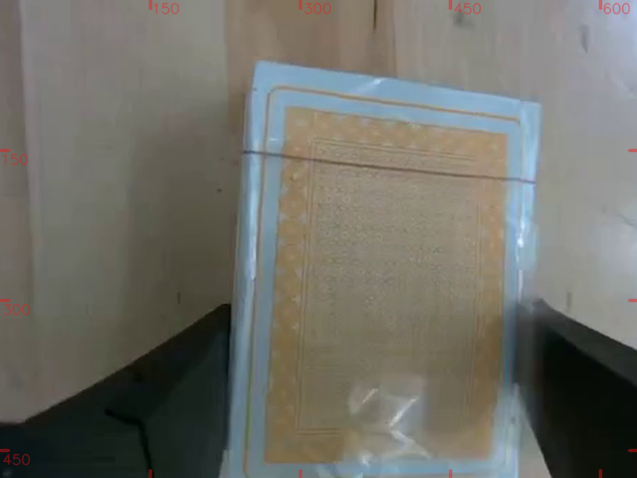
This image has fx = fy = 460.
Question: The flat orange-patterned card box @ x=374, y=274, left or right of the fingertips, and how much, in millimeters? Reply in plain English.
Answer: For the flat orange-patterned card box @ x=374, y=274: 4 millimeters to the left.

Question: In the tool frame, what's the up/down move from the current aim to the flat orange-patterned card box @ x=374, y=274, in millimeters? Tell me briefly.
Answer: A correction of 23 millimeters up.

